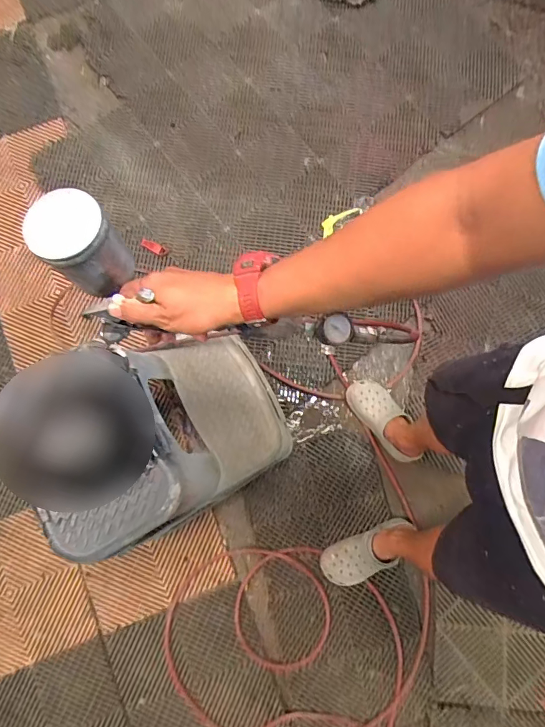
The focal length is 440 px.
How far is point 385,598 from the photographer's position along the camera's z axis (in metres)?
1.254

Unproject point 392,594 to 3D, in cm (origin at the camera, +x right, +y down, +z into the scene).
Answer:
(34.1, 65.7, 125.3)

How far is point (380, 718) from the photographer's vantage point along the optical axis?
1.198 m

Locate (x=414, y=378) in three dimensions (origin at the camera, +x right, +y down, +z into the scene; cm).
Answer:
(45.3, 4.9, 141.0)

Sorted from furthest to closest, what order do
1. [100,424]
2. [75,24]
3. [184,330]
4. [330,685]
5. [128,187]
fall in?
[75,24] → [128,187] → [330,685] → [100,424] → [184,330]

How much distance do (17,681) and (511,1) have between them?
2736 millimetres

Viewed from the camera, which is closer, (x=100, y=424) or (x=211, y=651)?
(x=100, y=424)

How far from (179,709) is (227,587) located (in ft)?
1.067

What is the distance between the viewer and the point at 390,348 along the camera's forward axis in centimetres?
140.1

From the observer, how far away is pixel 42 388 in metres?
0.716

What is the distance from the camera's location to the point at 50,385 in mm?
724

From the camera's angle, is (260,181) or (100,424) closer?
(100,424)

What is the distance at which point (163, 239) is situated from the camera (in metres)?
1.432

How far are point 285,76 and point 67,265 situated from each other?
145.7 centimetres

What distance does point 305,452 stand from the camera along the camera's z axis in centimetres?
131.3

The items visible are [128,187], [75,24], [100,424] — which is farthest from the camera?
[75,24]

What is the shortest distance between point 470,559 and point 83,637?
1.099 m

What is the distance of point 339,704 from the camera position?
47.57 inches

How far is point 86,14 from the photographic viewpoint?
1.591 metres

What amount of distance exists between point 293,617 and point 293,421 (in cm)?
55.2

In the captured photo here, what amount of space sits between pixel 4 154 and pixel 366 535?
165.7 cm

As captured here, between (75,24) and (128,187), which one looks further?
(75,24)

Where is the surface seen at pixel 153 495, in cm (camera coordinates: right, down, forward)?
(-19.8, 22.0, 73.5)
